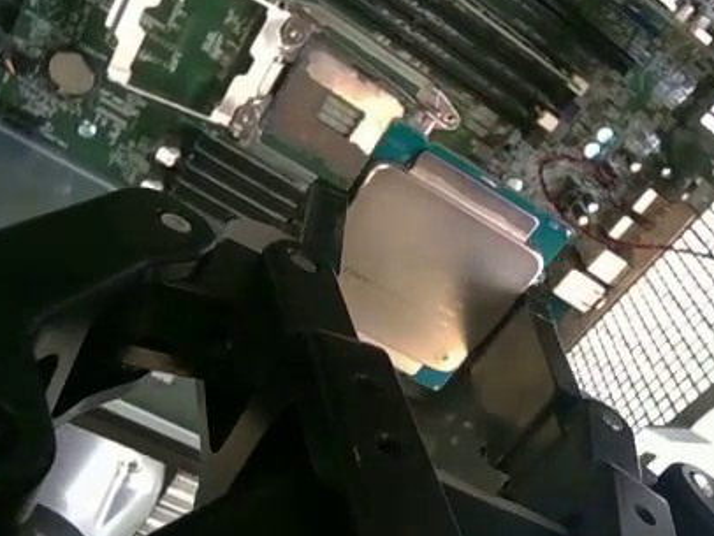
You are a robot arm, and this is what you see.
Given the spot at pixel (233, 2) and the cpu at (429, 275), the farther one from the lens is the spot at pixel (233, 2).
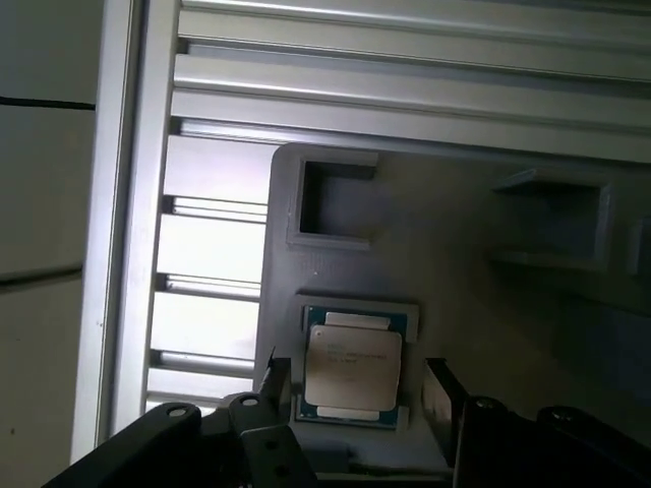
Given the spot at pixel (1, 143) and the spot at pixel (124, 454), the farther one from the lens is the spot at pixel (1, 143).
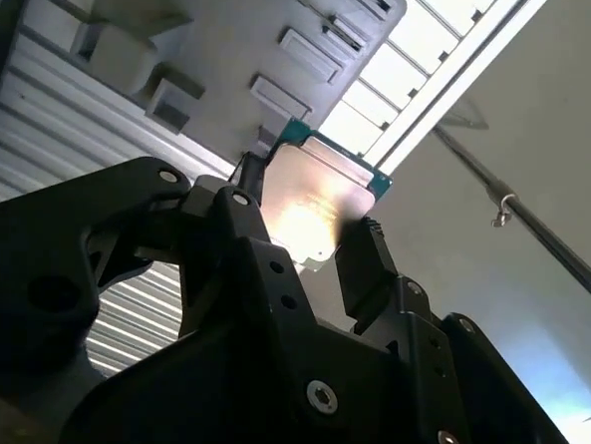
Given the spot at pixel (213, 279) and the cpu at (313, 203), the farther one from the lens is the cpu at (313, 203).
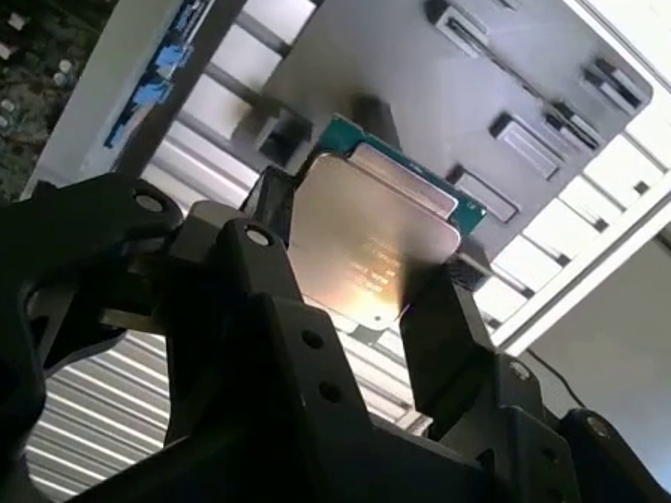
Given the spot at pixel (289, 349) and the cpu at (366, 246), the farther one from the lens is the cpu at (366, 246).
